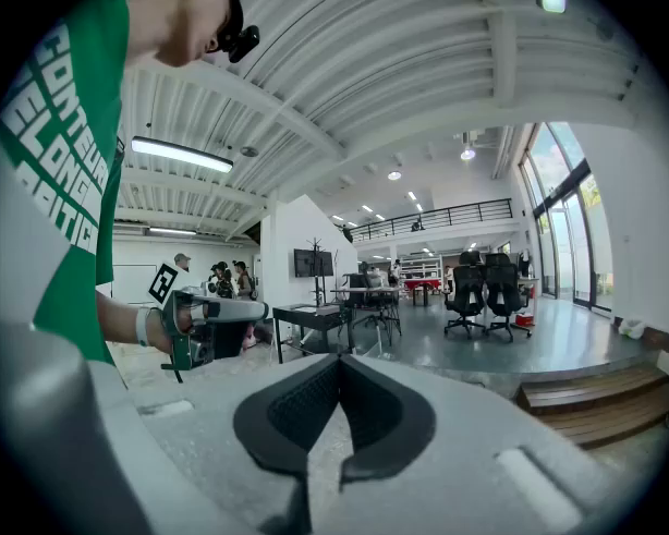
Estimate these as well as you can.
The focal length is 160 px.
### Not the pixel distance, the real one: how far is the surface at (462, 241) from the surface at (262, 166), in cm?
Roughly 763.9 cm.

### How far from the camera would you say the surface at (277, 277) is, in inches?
About 112.9 in from the camera.

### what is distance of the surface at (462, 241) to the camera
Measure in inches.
Depth: 235.6 in.

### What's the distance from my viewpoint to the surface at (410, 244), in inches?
About 269.9 in.

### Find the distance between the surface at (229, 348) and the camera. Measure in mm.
Estimated at 203 mm.

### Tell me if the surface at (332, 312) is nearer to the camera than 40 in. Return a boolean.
False

